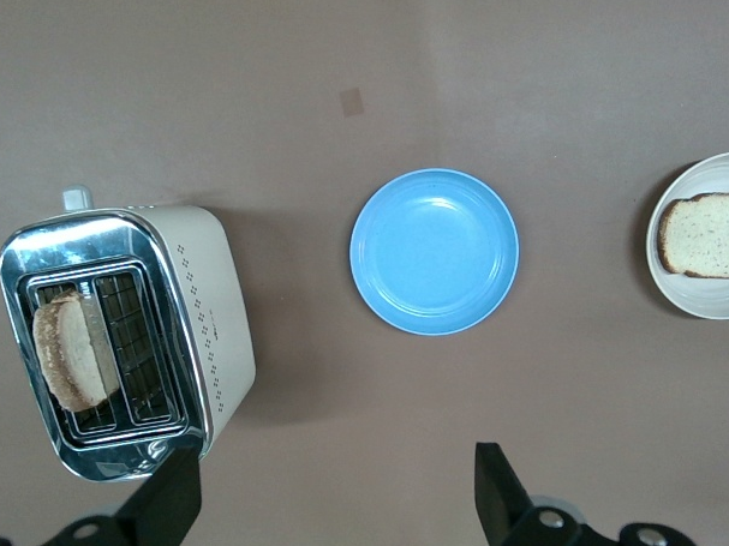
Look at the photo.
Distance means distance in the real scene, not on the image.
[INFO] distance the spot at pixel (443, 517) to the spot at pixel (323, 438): 8.0 inches.
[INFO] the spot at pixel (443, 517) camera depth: 24.9 inches.
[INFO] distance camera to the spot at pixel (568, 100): 21.3 inches.
